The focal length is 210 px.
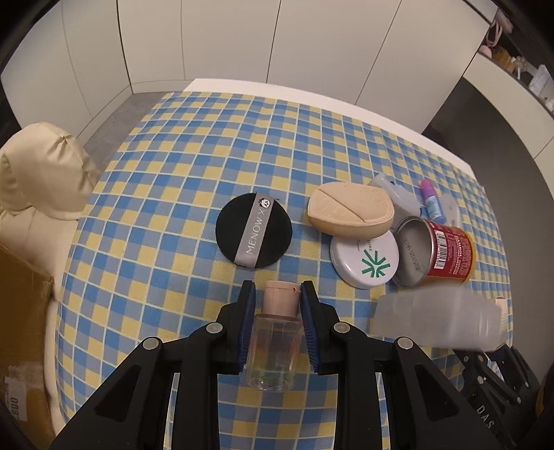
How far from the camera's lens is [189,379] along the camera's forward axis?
5.0 centimetres

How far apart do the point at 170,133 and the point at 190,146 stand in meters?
0.037

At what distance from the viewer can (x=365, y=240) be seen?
5.74 inches

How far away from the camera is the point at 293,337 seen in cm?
10.3

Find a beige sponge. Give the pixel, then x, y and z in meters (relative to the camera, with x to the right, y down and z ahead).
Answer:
(350, 210), at (0.050, -0.016, 0.135)

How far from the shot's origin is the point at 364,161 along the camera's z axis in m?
0.208

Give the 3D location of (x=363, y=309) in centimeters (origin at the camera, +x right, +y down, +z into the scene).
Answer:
(6.5, 5.5, 14.2)

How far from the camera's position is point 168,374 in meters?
0.060

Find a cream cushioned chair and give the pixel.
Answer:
(42,180)

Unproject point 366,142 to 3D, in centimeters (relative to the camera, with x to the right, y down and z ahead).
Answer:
(11.0, -11.2, 22.4)

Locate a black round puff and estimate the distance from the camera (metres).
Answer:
[253, 230], 0.137 metres

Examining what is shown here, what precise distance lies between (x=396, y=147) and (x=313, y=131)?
0.120 m

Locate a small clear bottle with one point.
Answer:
(274, 343)

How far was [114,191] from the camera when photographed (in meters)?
0.149

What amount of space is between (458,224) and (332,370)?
0.236 meters

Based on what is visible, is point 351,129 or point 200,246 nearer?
point 200,246

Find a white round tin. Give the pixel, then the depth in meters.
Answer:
(364, 261), 0.139 meters

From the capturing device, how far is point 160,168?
0.166 metres

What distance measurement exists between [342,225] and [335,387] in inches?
4.40

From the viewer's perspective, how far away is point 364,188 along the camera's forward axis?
14.9 centimetres

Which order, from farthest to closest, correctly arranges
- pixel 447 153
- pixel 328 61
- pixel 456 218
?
pixel 328 61
pixel 447 153
pixel 456 218

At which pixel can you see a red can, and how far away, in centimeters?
[440,253], 11.0 centimeters

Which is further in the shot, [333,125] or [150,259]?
[333,125]
